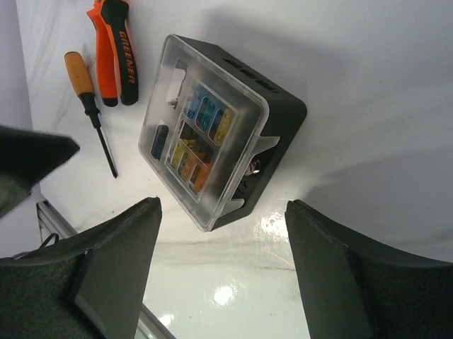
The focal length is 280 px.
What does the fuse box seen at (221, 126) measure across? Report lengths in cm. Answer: 8.7 cm.
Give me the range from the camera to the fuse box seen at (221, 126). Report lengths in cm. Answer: 13.1 cm.
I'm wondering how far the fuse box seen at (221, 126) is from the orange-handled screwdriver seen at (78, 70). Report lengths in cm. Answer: 27.9 cm.
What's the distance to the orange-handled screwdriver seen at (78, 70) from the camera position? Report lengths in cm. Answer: 32.5 cm.
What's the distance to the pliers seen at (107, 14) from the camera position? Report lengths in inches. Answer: 9.4 in.
